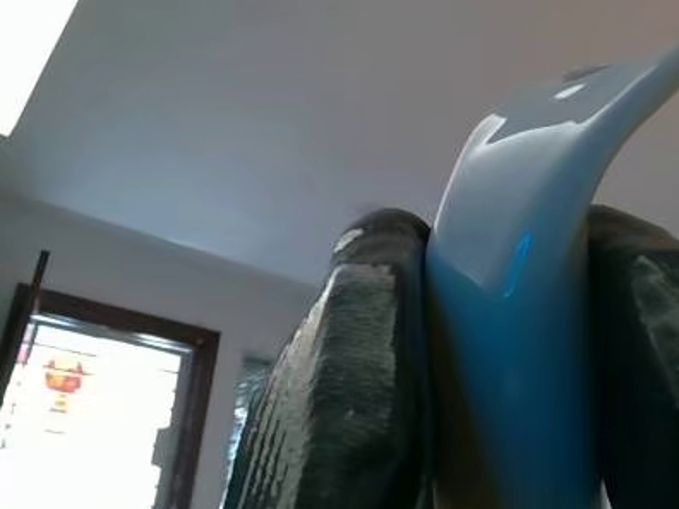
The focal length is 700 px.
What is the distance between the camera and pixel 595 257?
0.231 ft

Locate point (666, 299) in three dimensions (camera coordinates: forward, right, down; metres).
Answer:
(0.061, 0.030, 0.004)

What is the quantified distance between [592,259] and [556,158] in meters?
0.011

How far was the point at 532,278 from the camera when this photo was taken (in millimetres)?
70

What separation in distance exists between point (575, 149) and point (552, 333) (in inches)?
0.78

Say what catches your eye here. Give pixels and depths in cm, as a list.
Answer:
- dustpan handle (528,264): 7.0 cm

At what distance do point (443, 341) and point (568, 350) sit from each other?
0.044 ft

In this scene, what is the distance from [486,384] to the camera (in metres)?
0.073

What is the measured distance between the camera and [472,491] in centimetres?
7.8

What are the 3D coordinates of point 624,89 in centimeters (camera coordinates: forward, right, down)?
(7.6, 3.3, -1.9)

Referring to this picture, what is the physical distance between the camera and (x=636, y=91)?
7.7cm

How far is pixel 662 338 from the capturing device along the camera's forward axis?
5.9 cm

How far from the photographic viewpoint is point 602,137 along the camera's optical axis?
2.87 inches

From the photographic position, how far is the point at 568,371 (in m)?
0.072
